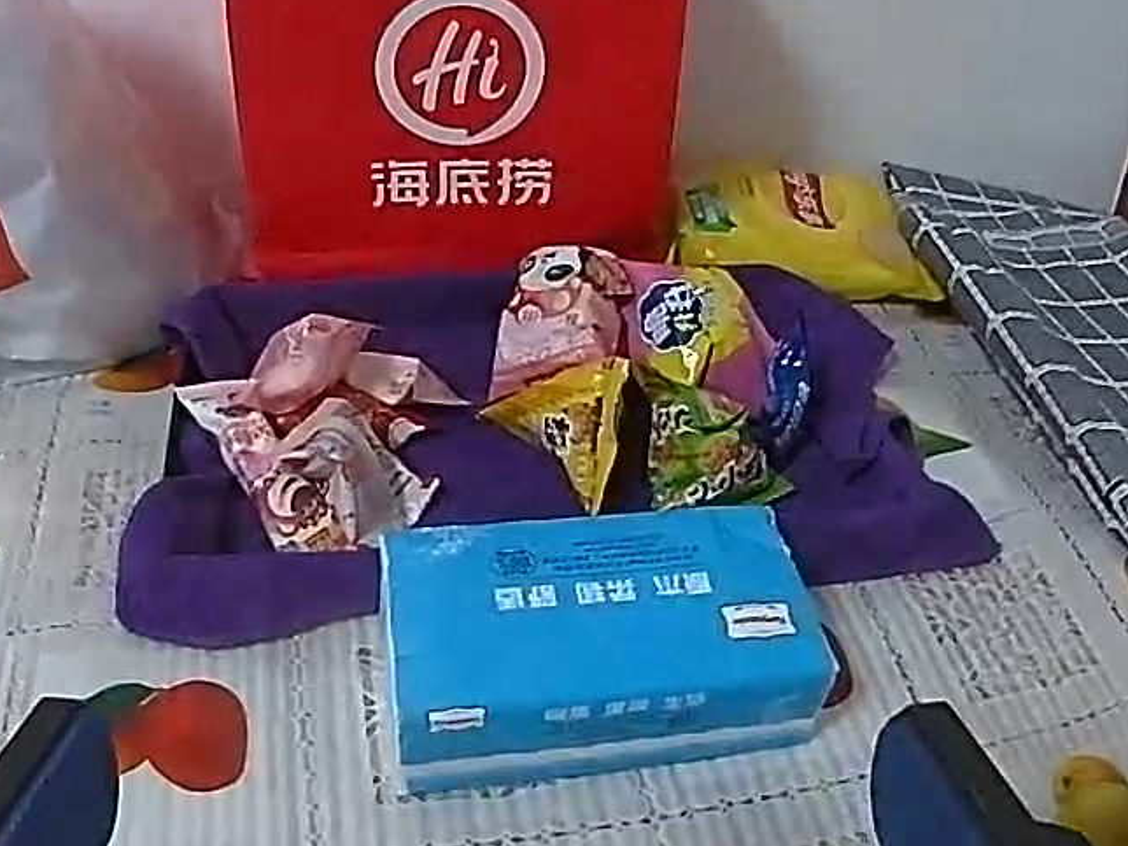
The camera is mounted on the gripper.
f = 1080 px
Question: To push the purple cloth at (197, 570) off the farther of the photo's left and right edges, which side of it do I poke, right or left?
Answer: left

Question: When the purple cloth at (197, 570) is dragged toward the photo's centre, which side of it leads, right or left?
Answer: right

